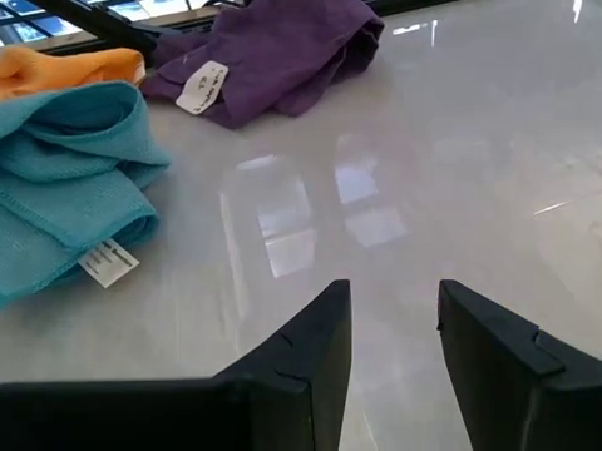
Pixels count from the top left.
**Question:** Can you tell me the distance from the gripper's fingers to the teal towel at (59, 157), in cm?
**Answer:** 22.3 centimetres away.

